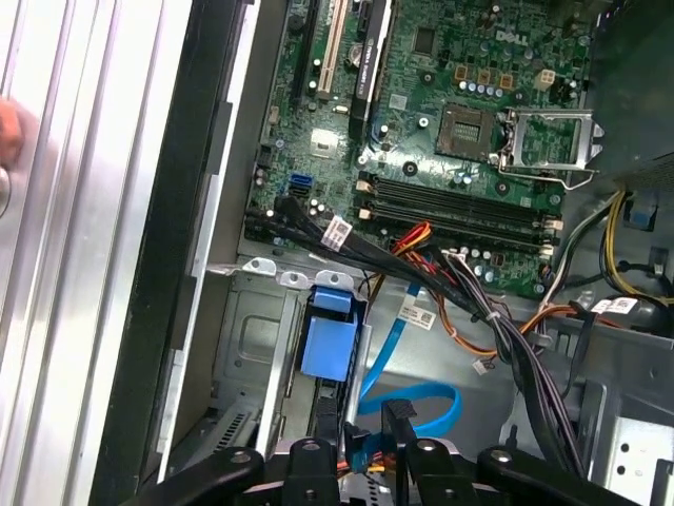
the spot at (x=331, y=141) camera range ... 33 centimeters
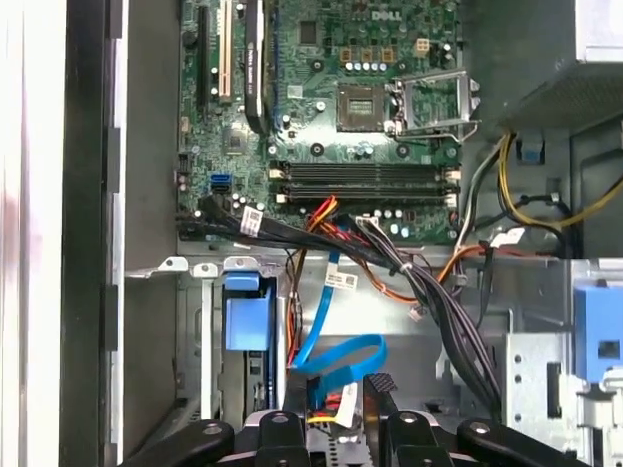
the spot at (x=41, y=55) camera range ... 37 centimeters
